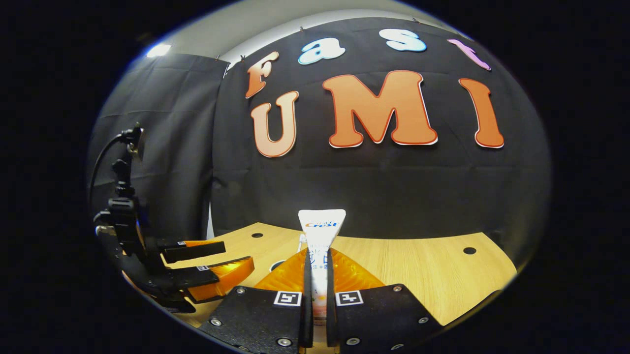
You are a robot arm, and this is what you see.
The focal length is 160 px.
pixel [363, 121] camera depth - 449 millimetres
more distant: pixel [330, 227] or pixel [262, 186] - Pixel [262, 186]
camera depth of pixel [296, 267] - 103 millimetres
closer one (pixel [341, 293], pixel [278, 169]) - Pixel [341, 293]
